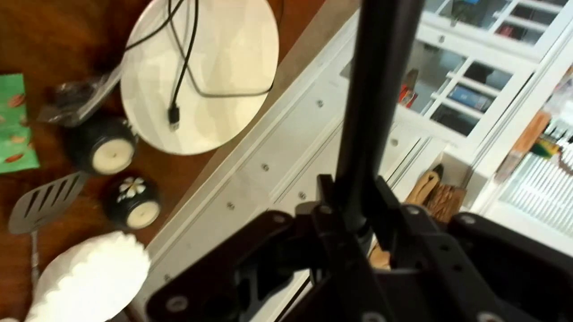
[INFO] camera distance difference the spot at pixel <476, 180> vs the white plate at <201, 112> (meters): 1.122
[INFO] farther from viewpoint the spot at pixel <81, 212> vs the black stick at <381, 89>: spot at pixel <81, 212>
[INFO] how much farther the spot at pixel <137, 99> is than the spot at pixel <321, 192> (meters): 0.225
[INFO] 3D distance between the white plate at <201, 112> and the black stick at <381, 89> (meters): 0.377
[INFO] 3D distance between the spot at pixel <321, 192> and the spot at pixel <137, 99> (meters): 0.304
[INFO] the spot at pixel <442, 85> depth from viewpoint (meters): 1.804
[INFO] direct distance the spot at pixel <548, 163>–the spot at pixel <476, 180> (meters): 0.474
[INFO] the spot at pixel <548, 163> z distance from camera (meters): 1.708
